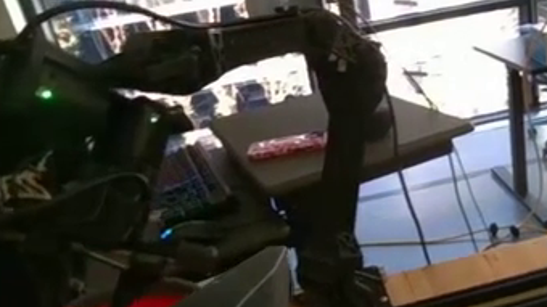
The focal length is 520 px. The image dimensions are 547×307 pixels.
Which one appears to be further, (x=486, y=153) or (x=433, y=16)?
(x=433, y=16)

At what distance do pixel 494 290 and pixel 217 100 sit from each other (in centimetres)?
288.0

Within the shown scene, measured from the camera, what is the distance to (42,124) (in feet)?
1.45

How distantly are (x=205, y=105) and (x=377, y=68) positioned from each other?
9.615 feet

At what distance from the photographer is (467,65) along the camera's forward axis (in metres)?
3.52

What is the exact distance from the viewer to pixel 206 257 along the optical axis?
0.45 m

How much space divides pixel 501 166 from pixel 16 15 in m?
2.92

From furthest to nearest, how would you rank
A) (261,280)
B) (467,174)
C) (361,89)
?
(467,174), (361,89), (261,280)

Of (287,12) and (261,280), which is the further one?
(287,12)

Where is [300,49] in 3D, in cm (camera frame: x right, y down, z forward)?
(3.0, -11.2, 57.1)

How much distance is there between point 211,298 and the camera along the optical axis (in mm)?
81

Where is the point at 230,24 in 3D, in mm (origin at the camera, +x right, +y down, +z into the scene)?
(-38, -124, 525)

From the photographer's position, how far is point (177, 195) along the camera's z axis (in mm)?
1163

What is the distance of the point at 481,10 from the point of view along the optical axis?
3.44 meters

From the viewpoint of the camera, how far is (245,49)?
528mm

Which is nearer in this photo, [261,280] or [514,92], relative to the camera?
[261,280]

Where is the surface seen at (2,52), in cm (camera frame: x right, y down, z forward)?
(-20.0, -7.6, 44.2)

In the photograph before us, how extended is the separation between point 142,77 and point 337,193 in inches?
11.13

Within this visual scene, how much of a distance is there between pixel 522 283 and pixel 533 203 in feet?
6.71

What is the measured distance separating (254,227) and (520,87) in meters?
1.99

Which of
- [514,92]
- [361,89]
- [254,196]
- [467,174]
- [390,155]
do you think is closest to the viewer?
[361,89]

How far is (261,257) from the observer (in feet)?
0.32

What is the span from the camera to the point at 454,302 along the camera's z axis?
0.72m
